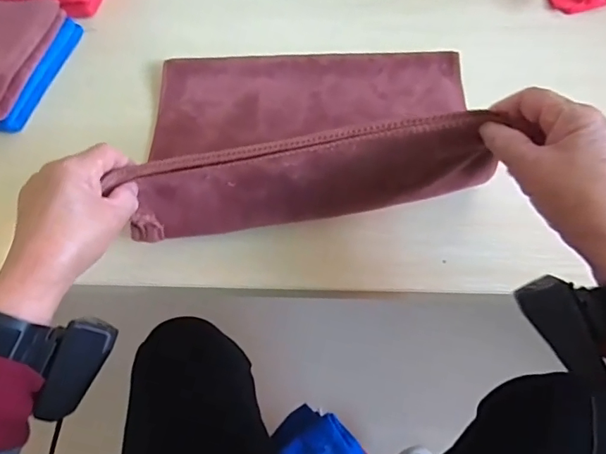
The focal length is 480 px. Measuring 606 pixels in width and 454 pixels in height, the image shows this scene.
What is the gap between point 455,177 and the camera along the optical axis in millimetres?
409

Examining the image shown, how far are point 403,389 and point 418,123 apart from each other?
85.2cm

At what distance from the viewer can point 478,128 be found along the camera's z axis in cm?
35.1

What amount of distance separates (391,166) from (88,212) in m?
0.233

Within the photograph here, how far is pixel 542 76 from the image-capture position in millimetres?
586

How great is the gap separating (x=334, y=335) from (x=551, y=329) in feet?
2.894

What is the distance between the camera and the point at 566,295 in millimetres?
292

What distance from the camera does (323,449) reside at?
57.3cm

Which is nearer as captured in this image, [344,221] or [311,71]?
[344,221]

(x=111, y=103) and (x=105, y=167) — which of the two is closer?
(x=105, y=167)

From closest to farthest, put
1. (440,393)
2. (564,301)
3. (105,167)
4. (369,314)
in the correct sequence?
(564,301) → (105,167) → (440,393) → (369,314)

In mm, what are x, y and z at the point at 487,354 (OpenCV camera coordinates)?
(371, 255, 980)

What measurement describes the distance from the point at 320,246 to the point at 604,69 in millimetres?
405

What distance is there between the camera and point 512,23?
0.617 m

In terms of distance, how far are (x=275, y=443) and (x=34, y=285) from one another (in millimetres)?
396

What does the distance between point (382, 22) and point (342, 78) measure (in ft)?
0.613

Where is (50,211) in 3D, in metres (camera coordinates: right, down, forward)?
(-0.177, -0.011, 0.334)

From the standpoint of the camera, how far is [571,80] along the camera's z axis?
0.574 meters

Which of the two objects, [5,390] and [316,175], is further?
[316,175]

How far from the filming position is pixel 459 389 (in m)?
1.006

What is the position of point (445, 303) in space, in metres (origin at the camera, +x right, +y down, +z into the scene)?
(0.311, 0.167, 1.064)

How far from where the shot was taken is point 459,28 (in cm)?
63.9

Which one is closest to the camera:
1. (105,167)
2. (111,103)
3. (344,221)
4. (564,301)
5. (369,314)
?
(564,301)
